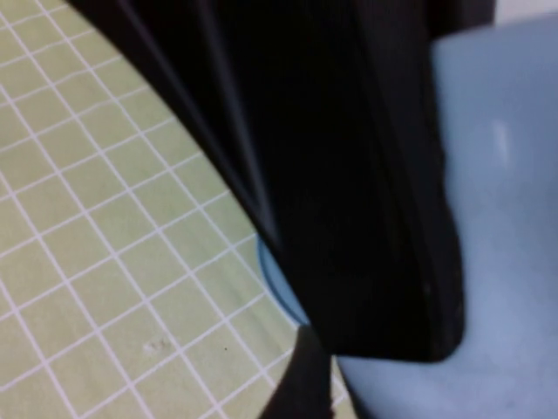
What's the range from the camera to the spot at <40, 92> in metres?
0.525
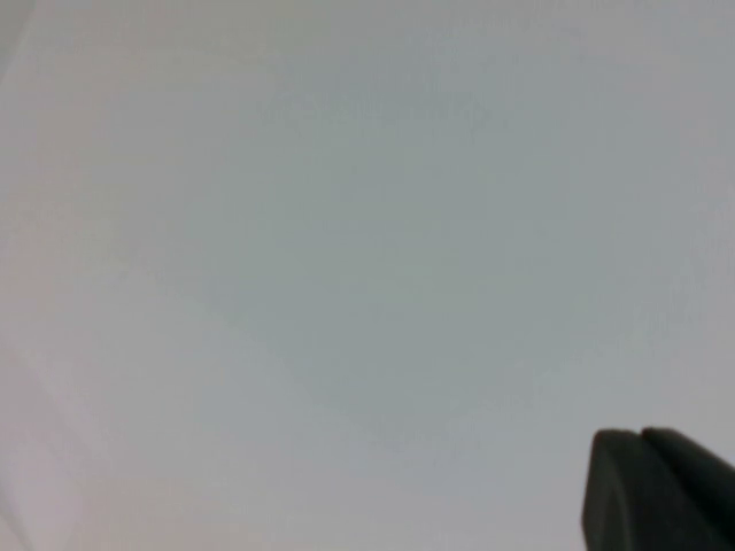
What's the range from the camera to the spot at <226, 264> in metres?
0.345
